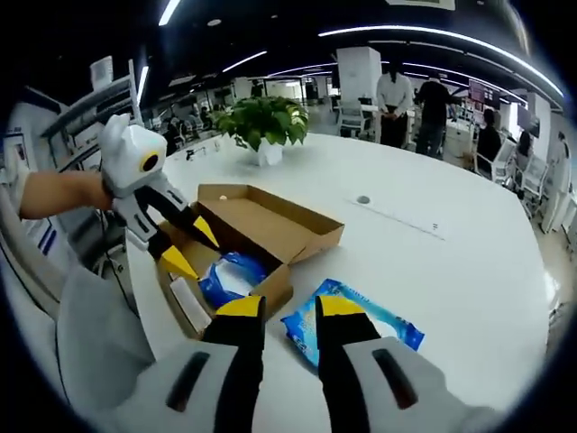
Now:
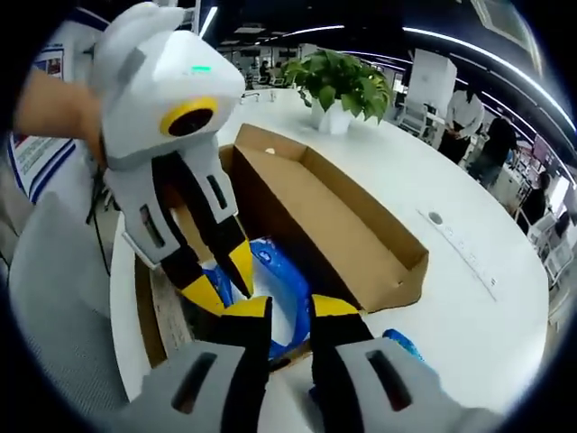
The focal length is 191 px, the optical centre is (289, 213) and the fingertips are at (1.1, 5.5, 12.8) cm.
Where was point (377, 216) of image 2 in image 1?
[306, 217]
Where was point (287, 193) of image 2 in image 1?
[238, 221]
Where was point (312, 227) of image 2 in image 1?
[258, 237]
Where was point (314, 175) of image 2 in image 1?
[258, 204]
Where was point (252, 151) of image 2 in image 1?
[211, 201]
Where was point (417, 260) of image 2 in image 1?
[332, 229]
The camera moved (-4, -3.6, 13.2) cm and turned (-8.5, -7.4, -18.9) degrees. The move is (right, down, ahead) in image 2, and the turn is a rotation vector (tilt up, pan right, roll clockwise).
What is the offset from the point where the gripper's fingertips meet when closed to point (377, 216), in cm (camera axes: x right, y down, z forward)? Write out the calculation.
Match in image 1: (306, 217)
Lens distortion: too large to triangulate
Depth by eye ≈ 26.0 cm
Right of the camera ≈ 13.0 cm
Down from the camera ≈ 0.5 cm
From the fingertips = (right, down, depth) - fingertips = (13.0, 0.5, 26.0) - (1.1, 5.5, 12.8) = (11.9, -5.0, 13.2) cm
If I closed now, would that point be between the fingertips? no
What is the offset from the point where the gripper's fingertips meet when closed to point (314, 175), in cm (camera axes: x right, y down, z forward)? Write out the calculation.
Match in image 1: (258, 204)
Lens distortion: small
Without the rotation = (258, 204) rotated by (8.5, 7.4, 18.9) degrees = (291, 170)
Parallax in x = 291 - 314 = -23 px
Pixels from centre = 291 - 289 = 2 px
Depth = (focal length * move right - pixels from centre * move ahead) / parallax = (191 * (-4) - 2 * 13.2) / (-23) = (-764 - 26.4) / (-23) = -790.4 / (-23) = 34.4 cm
Right of the camera ≈ 4.6 cm
Down from the camera ≈ -7.0 cm
From the fingertips = (right, down, depth) - fingertips = (4.6, -7.0, 34.4) - (1.1, 5.5, 12.8) = (3.5, -12.5, 21.6) cm
If I closed now, would that point be between the fingertips? no
